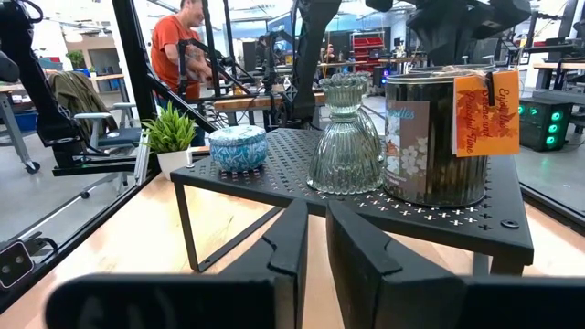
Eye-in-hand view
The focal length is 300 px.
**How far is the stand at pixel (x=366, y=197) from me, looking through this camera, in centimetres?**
Around 23.5cm.

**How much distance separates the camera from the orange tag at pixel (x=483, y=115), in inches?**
Around 7.1in.

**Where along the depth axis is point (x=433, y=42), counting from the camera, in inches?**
Around 13.6in.

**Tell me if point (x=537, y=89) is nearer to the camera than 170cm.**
Nope.

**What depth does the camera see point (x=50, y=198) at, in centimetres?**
Around 256.8cm.

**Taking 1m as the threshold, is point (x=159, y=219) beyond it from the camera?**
Nope.

